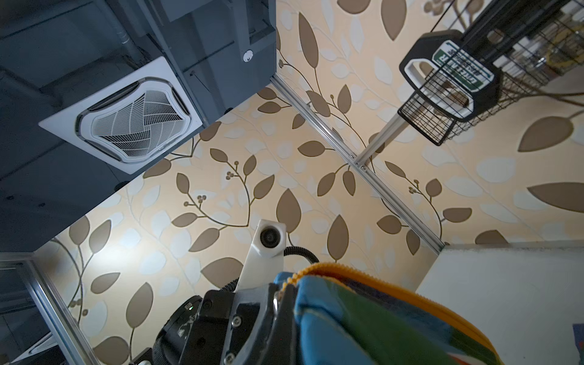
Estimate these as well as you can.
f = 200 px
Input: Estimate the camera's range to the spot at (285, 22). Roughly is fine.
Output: The camera is 69 centimetres from the spot at (285, 22).
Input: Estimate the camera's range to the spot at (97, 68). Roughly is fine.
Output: The camera is 163 centimetres from the spot at (97, 68).
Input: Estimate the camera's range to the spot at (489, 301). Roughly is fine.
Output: The camera is 45 centimetres from the spot at (489, 301).
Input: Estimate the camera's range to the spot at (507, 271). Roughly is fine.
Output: The camera is 47 centimetres from the spot at (507, 271).
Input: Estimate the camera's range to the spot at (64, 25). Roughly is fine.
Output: The camera is 134 centimetres from the spot at (64, 25).
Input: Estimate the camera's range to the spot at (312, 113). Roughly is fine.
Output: The camera is 89 centimetres from the spot at (312, 113).
